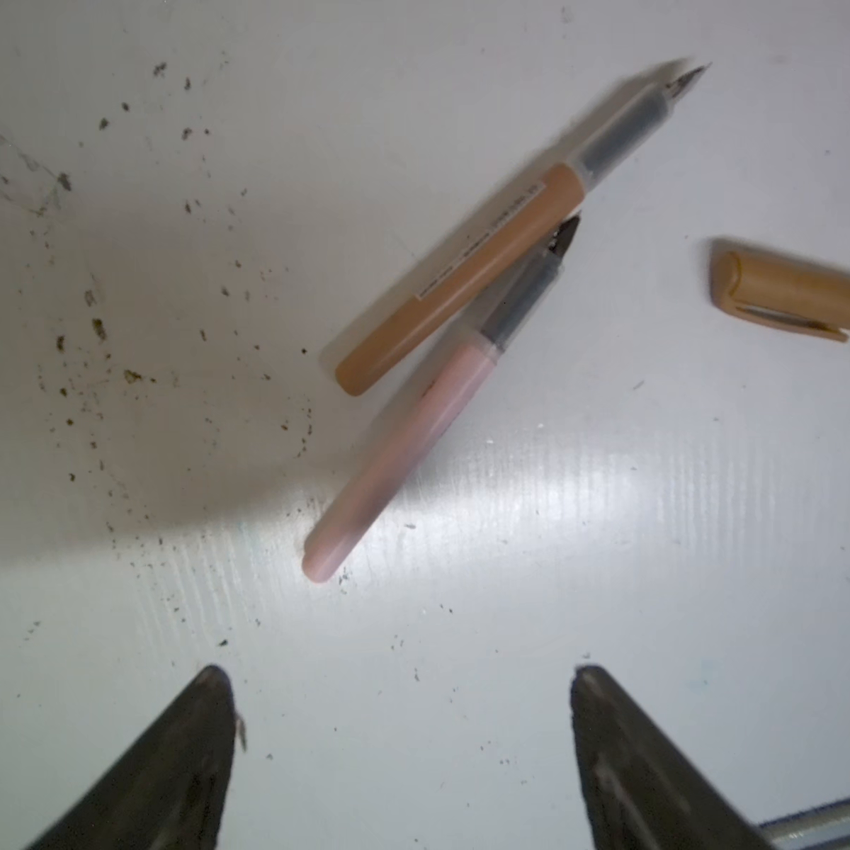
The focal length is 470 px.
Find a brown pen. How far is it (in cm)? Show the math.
Pixel: (531, 217)
Opposite edges: (340, 383), (705, 66)
Apparent size = sqrt((705 - 340)^2 + (383 - 66)^2) = 483 px
Physical size: about 12.7 cm
Depth = focal length * physical size / apparent size = 470 * 12.7 / 483 = 12.4 cm
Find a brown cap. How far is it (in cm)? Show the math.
Pixel: (782, 293)
Opposite edges: (795, 331), (811, 266)
Apparent size = sqrt((811 - 795)^2 + (331 - 266)^2) = 67 px
Physical size: about 1.9 cm
Depth = focal length * physical size / apparent size = 470 * 1.9 / 67 = 13.3 cm
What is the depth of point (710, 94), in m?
0.129
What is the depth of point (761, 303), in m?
0.139
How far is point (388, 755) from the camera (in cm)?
16.5
